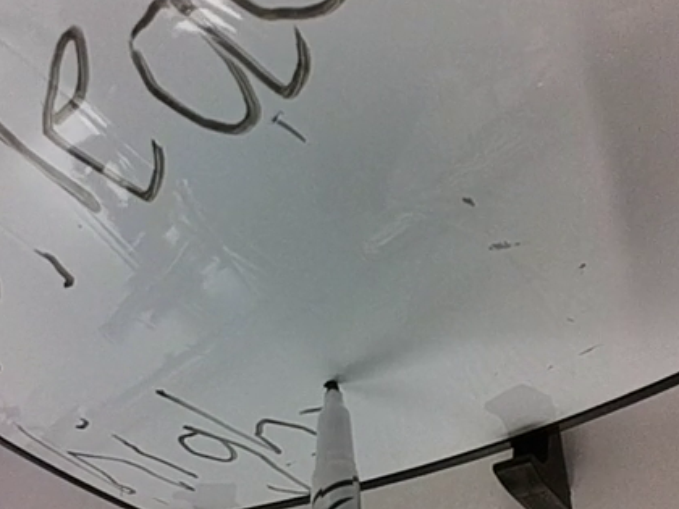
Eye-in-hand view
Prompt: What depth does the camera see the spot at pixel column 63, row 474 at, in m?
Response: about 0.214 metres

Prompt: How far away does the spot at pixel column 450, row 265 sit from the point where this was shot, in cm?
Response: about 12.0 centimetres

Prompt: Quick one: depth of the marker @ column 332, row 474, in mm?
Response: about 108 millimetres

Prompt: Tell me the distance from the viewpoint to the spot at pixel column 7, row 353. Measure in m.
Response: about 0.153 metres

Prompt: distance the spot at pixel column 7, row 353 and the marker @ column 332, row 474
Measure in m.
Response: about 0.114 metres

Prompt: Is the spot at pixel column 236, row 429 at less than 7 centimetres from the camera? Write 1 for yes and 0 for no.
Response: 0

